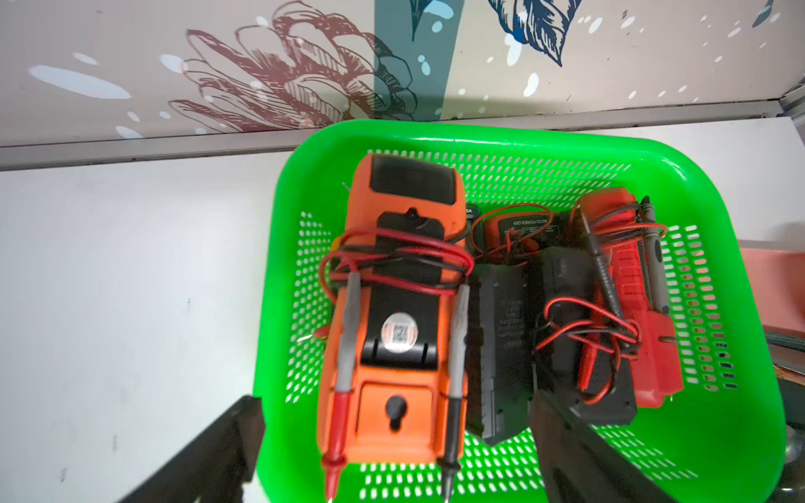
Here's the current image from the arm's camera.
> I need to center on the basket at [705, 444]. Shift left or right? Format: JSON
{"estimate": "right"}
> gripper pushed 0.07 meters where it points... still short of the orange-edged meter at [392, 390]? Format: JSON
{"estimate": false}
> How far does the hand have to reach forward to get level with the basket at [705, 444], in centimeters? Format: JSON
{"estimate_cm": 7.0}
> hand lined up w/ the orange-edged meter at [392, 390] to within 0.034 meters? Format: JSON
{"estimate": false}
